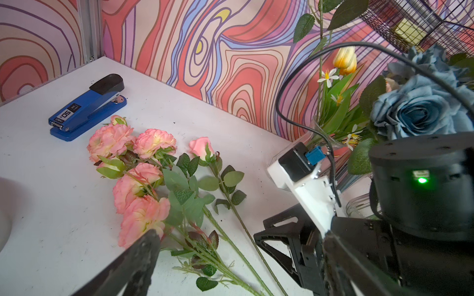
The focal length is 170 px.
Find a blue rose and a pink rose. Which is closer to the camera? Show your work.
Blue rose: at (418, 109), depth: about 18.2 cm
Pink rose: at (145, 214), depth: about 21.1 cm
Depths: 18.2 < 21.1
Answer: blue rose
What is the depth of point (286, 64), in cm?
51.8
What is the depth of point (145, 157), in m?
0.28
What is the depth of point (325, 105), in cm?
34.4
